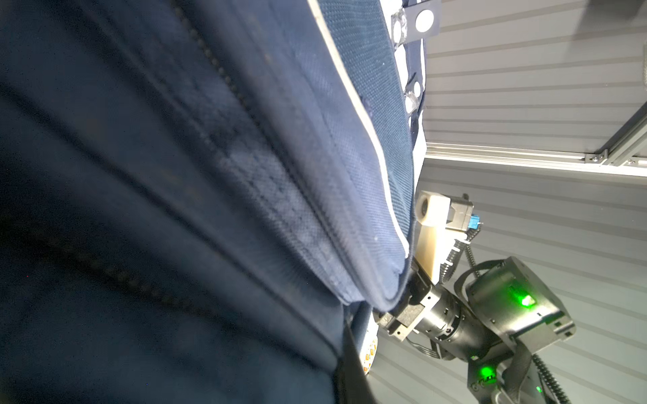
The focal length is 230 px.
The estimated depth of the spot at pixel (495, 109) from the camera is 58.9cm.
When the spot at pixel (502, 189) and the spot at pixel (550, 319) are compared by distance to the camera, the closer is the spot at pixel (550, 319).
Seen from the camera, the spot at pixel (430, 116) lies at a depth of 70.5cm.
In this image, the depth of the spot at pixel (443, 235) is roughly 22.9cm.
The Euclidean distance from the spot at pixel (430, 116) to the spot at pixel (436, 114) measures 2.5cm.
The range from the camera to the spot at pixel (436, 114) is 68.3cm.
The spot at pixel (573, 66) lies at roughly 43.4cm from the camera.
